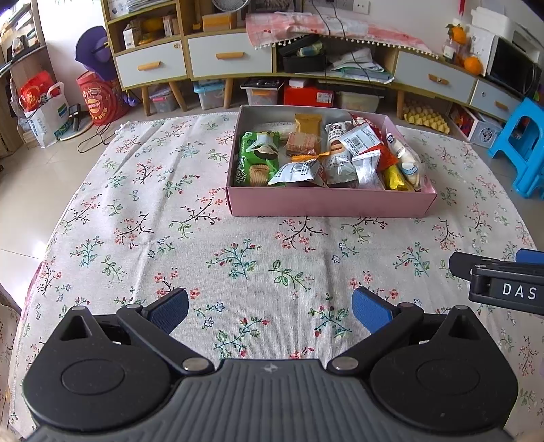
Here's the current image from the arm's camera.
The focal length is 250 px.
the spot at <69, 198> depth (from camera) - 82.7 centimeters
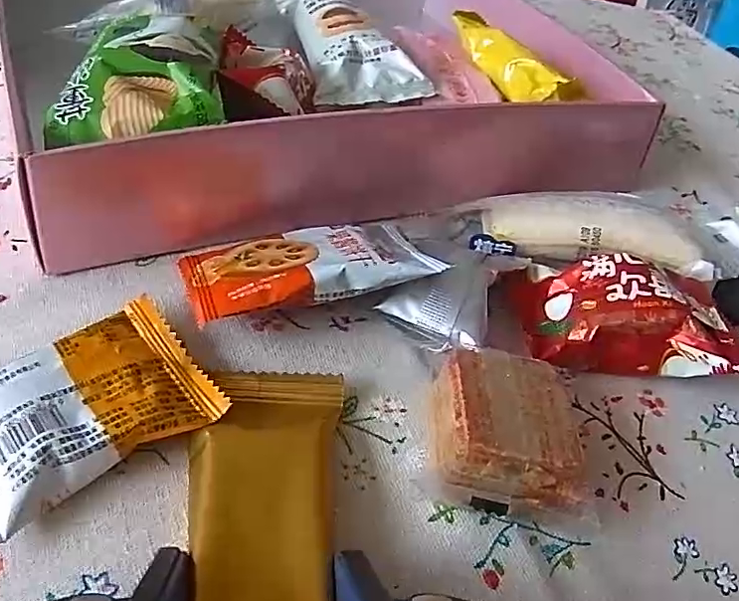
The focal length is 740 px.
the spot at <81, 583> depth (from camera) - 14.9 centimeters
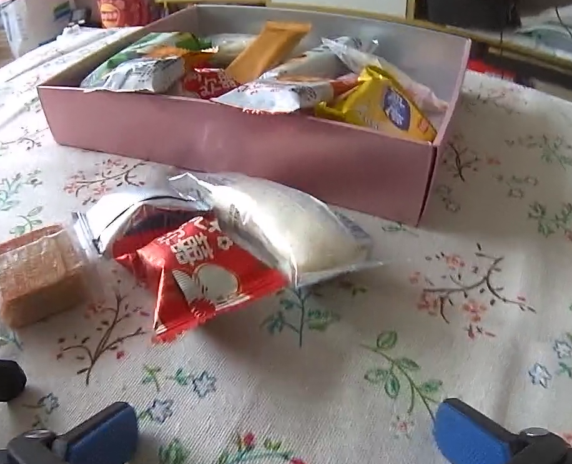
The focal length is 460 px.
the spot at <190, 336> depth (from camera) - 17.3 centimeters
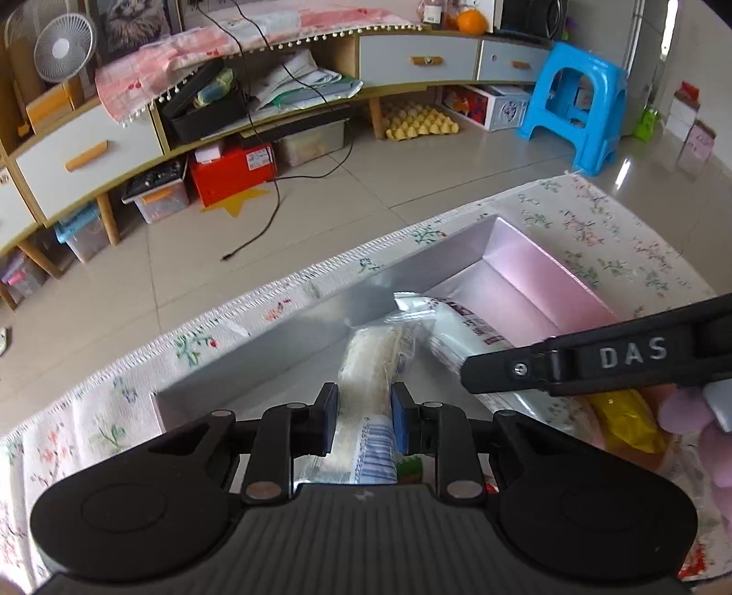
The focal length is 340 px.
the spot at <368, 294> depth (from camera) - 20.0 centimeters
